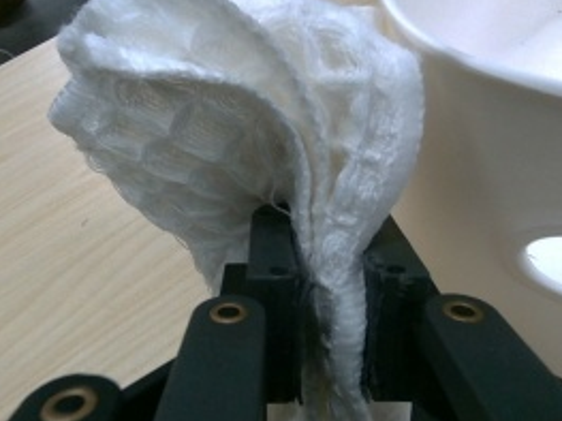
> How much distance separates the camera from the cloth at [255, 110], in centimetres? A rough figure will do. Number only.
9
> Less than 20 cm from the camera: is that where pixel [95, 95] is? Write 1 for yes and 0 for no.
1
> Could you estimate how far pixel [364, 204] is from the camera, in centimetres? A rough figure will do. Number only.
8
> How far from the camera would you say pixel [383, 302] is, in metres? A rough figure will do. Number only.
0.08
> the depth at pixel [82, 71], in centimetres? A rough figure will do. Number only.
9
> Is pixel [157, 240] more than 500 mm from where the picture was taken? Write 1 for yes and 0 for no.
0
